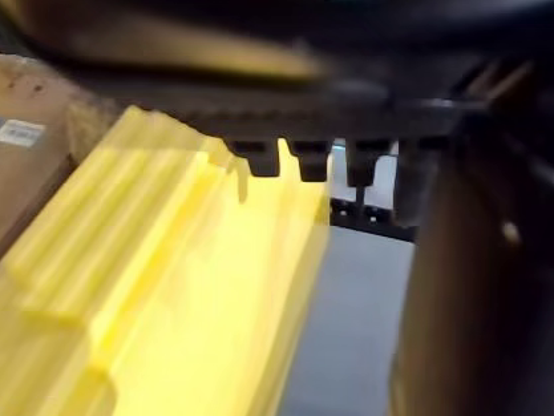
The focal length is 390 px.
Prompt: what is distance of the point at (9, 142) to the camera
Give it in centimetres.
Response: Maybe 43.2 cm.

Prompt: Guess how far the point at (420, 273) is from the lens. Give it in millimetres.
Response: The point at (420, 273) sits about 58 mm away.

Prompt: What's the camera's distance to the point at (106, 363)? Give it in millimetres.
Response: 138 mm or so.

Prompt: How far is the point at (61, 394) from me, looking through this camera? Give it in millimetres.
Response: Maybe 124 mm.

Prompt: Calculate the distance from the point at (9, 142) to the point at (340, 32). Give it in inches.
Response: approx 18.5 in

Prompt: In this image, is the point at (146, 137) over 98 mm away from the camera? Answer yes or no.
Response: Yes

